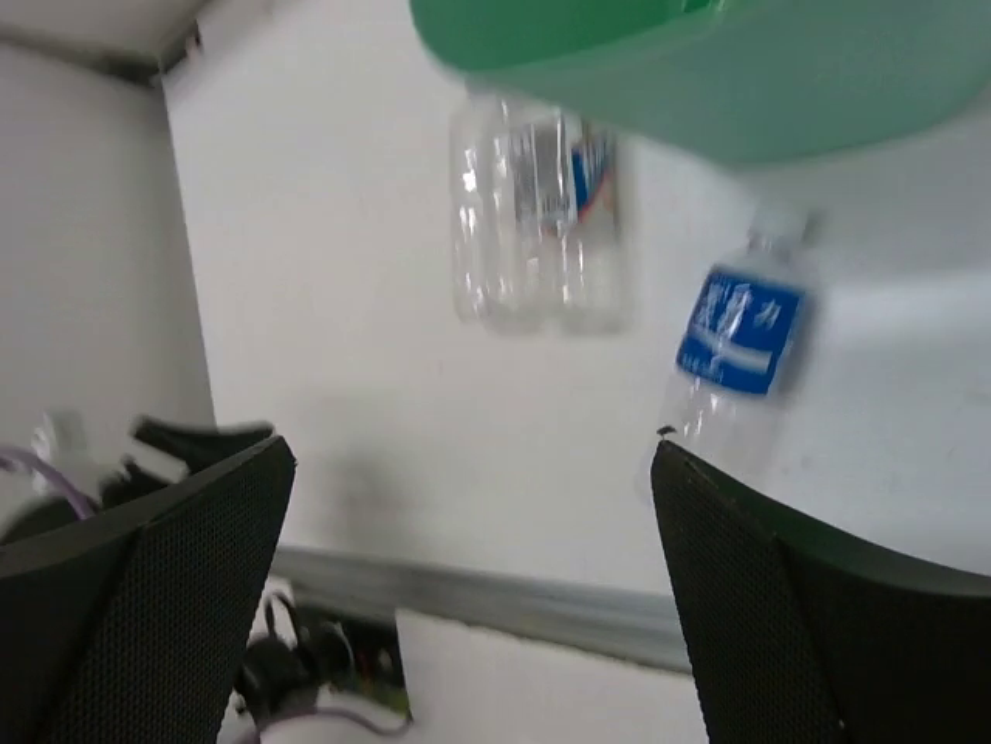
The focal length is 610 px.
Q: How far is the bottle seen at (717, 349) from the end of the gripper fingers in cm? Answer in a sentence.
A: Distance is 26 cm.
